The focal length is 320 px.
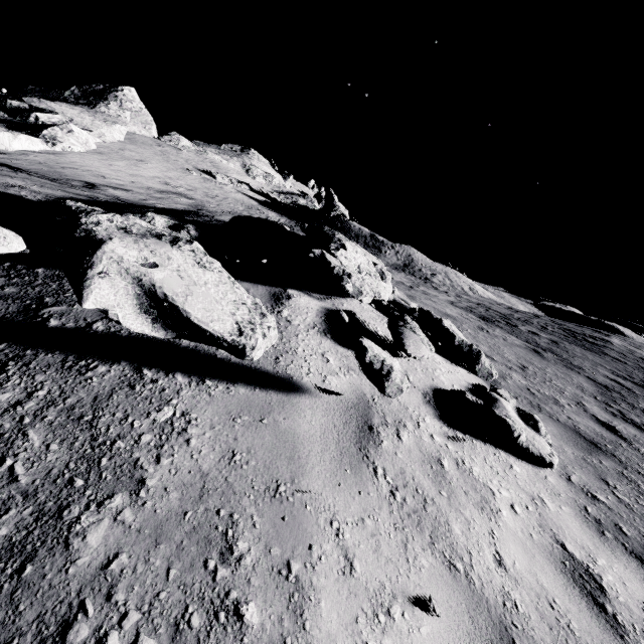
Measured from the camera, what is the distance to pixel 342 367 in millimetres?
3656

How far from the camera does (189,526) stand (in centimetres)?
175

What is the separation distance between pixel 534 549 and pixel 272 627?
7.16 ft

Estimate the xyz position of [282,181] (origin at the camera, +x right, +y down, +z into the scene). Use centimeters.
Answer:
(-700, -2471, 5669)

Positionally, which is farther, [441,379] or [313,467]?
[441,379]

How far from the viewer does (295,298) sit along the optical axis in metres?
4.82

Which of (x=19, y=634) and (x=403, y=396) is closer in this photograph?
(x=19, y=634)

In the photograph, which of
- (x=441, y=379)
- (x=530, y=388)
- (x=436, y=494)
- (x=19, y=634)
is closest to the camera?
(x=19, y=634)

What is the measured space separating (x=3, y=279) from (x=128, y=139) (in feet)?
136

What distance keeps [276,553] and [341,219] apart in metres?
38.7

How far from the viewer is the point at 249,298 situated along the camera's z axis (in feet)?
6.82

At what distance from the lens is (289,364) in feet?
10.8

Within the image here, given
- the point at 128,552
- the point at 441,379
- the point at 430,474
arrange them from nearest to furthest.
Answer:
the point at 128,552 < the point at 430,474 < the point at 441,379

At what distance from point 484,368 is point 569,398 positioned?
6.35 ft

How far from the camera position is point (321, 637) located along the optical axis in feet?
4.89

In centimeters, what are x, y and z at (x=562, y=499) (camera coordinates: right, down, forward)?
(243, 179, 325)

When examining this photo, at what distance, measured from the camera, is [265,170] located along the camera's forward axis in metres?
54.2

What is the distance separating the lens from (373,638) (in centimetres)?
156

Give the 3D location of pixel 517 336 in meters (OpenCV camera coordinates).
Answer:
(6.63, 0.49, 10.91)

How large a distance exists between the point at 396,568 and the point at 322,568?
492 mm

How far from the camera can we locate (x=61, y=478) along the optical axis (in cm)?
181

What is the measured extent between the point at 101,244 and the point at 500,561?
10.7 feet
